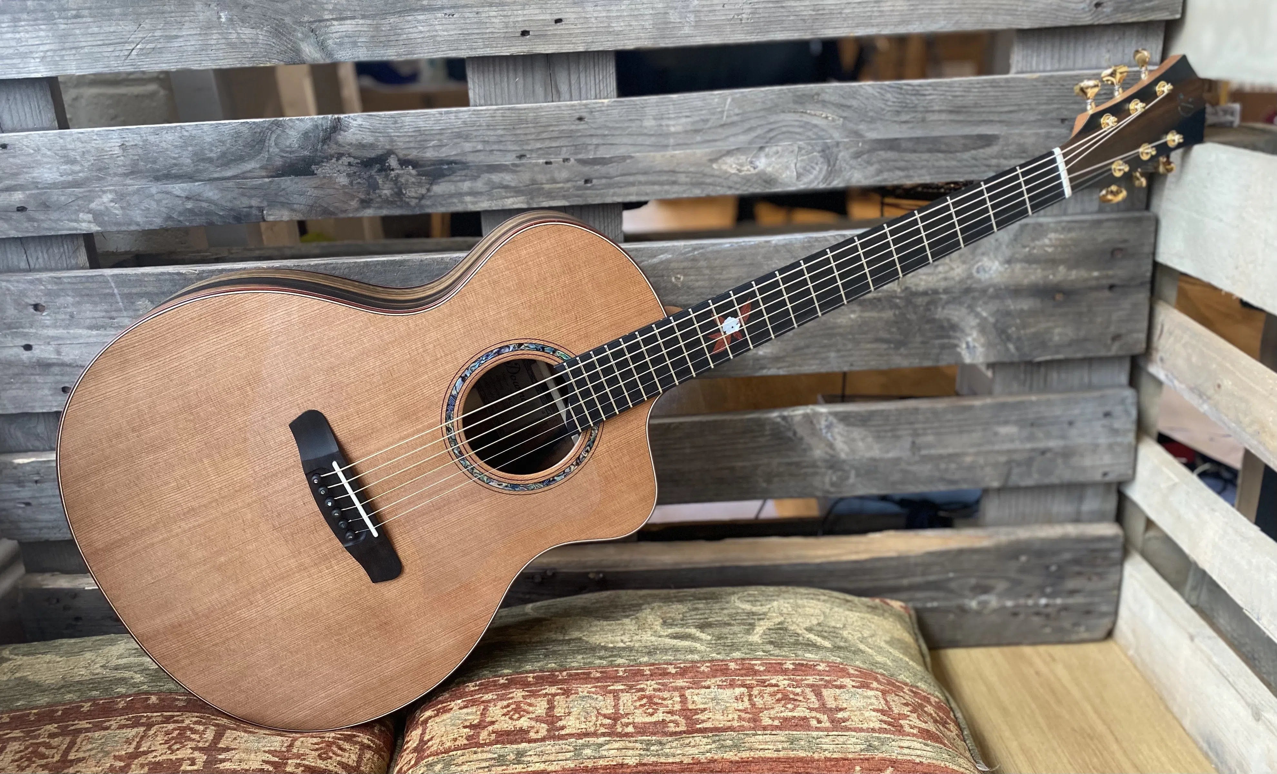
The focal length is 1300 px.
Can you tell whether the guitar bridge is broader than 2.2 cm? Answer yes or no.

yes

How far into the scene is the weathered gray plank located at (872, 562), counting from the camera?

The depth of the weathered gray plank located at (872, 562) is 135 cm.

Please report the distance between the lens and the guitar bridge.

Relative to the camera, the guitar bridge sits at a depth of 106 cm.

What's the end-to-end length of the weathered gray plank located at (872, 562)?

The length of the weathered gray plank located at (872, 562) is about 113 cm.

